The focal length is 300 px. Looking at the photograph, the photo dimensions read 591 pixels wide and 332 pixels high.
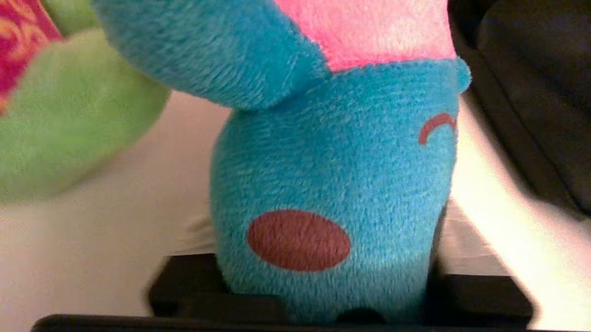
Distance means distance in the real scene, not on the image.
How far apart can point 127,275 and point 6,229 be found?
5.1 cm

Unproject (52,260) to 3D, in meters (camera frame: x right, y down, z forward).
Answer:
(-0.099, 0.037, 0.119)

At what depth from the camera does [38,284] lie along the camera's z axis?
4.43 inches

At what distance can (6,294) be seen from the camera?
10.7 cm

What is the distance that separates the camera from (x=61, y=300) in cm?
11.2

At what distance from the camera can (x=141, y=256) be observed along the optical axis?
132 mm

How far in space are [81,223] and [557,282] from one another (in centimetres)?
30.5

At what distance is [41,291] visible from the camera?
0.112 metres

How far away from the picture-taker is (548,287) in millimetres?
216

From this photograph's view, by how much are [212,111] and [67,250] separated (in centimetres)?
11.1

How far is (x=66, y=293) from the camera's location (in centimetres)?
11.4

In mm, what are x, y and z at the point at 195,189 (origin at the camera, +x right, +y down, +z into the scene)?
(-55, 10, 161)

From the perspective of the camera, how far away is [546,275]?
0.218 m

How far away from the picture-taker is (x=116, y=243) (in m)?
0.131

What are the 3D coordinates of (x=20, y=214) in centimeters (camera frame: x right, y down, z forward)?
(-11.9, 1.9, 12.7)
